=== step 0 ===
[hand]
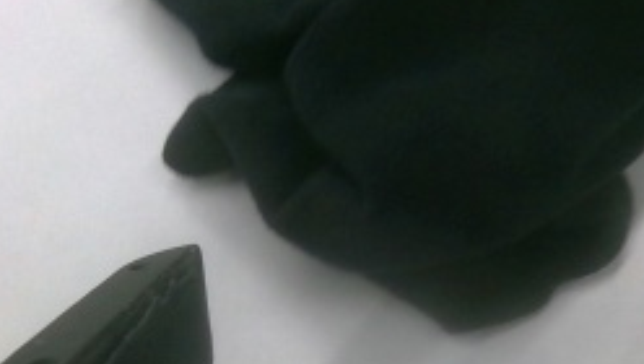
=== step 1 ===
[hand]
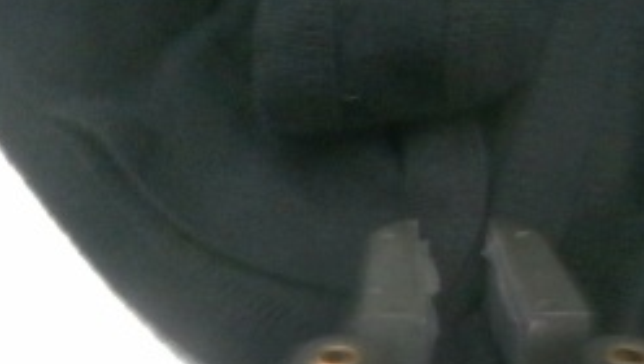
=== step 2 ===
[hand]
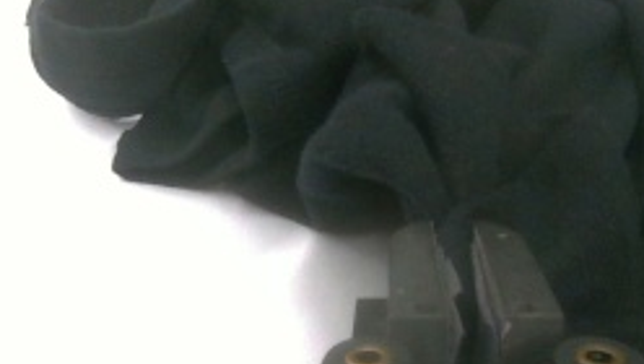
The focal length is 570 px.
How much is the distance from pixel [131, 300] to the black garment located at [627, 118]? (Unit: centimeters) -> The Euclidean distance from pixel [131, 300] to the black garment located at [627, 118] measures 15.4 cm.
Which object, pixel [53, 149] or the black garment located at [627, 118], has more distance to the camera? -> Of pixel [53, 149] and the black garment located at [627, 118], the one sitting further away is pixel [53, 149].
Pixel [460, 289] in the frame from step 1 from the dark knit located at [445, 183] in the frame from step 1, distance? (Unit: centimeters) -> Straight-line distance, pixel [460, 289] in the frame from step 1 to the dark knit located at [445, 183] in the frame from step 1: 2.3 cm.
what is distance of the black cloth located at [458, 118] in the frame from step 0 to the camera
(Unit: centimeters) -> Measured from the camera, the black cloth located at [458, 118] in the frame from step 0 is 13.3 cm away.
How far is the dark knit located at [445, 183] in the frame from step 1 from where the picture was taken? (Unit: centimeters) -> Relative to the camera, the dark knit located at [445, 183] in the frame from step 1 sits at a depth of 10.8 cm.
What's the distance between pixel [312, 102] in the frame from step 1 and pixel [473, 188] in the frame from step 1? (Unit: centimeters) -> Pixel [473, 188] in the frame from step 1 lies at a distance from pixel [312, 102] in the frame from step 1 of about 3.5 cm.
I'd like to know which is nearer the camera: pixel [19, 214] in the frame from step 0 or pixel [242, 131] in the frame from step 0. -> Checking pixel [19, 214] in the frame from step 0 against pixel [242, 131] in the frame from step 0, the one with less depth is pixel [242, 131] in the frame from step 0.
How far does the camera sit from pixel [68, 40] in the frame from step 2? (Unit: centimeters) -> The range from the camera to pixel [68, 40] in the frame from step 2 is 19.4 cm.
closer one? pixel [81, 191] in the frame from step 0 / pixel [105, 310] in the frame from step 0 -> For pixel [81, 191] in the frame from step 0 versus pixel [105, 310] in the frame from step 0, closer to the camera is pixel [105, 310] in the frame from step 0.
